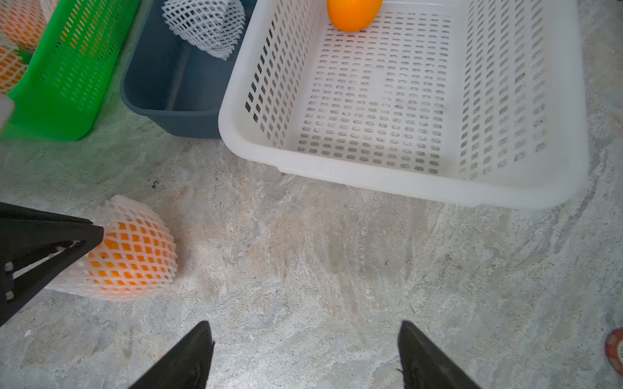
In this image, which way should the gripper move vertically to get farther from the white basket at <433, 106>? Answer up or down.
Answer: Down.
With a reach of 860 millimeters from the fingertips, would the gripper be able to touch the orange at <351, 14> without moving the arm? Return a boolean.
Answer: True
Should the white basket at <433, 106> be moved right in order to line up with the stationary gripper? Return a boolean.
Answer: False
